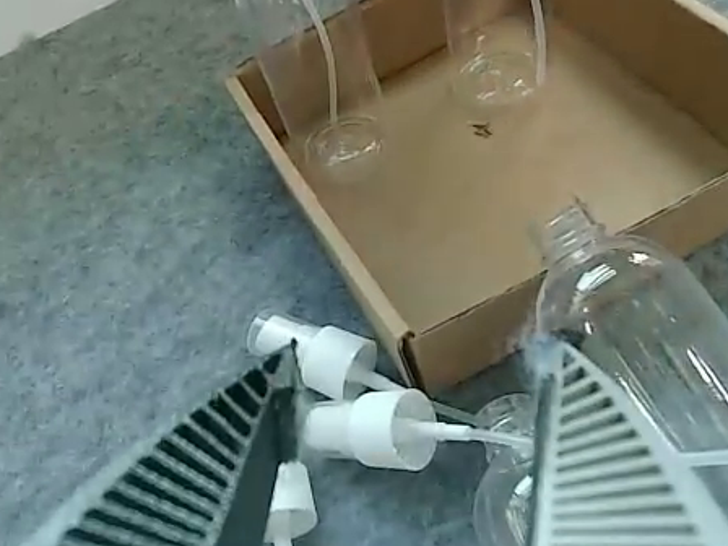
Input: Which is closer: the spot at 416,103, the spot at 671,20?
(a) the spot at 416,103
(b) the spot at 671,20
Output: (b) the spot at 671,20
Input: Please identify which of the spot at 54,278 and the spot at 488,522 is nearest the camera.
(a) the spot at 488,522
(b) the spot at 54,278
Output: (a) the spot at 488,522
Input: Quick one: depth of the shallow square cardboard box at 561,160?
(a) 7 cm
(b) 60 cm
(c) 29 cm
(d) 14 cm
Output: (c) 29 cm
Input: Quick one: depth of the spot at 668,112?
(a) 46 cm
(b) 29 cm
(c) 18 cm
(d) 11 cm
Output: (b) 29 cm
